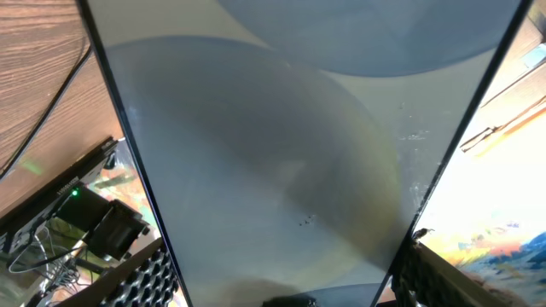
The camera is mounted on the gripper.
For a straight-on approach to the phone, shift the end effector 0.6 cm right and 5.4 cm up.
